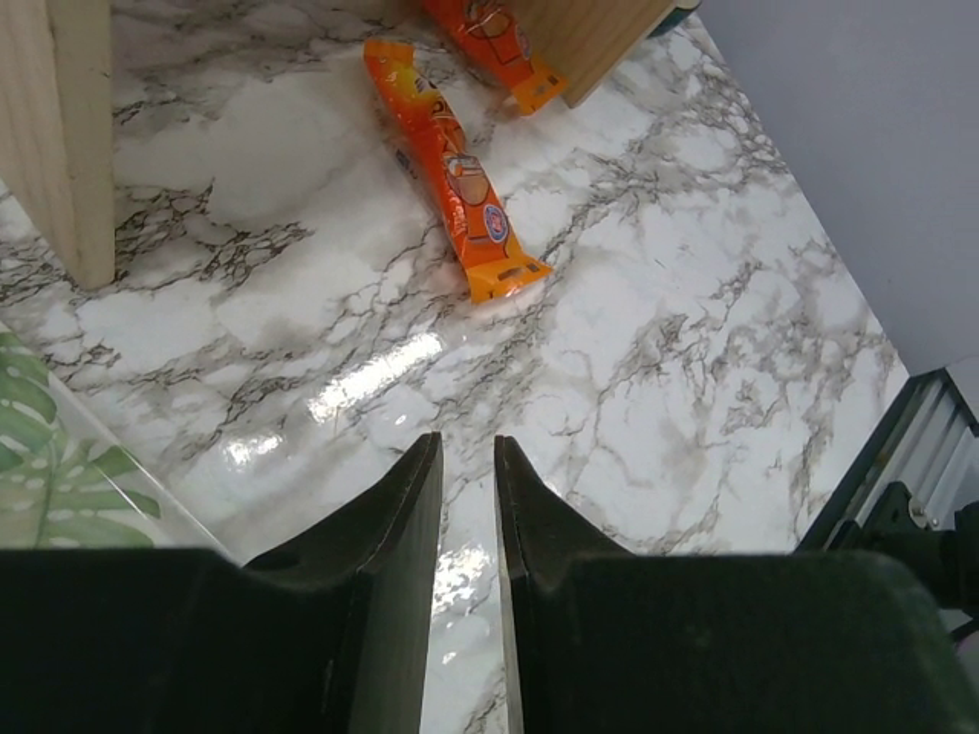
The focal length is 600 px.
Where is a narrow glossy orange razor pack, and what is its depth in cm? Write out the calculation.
Pixel: (494, 260)
Opposite edges: (364, 47), (515, 290)
Apparent size = sqrt((515 - 364)^2 + (290 - 47)^2) = 286 px
Actual size ≈ 17.0 cm
Distance = focal length * actual size / apparent size = 600 * 17.0 / 286 = 35.7 cm
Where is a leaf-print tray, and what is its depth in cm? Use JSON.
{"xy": [77, 490], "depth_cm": 25.0}
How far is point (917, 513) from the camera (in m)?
0.580
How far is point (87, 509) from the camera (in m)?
0.249
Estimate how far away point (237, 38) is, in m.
0.357
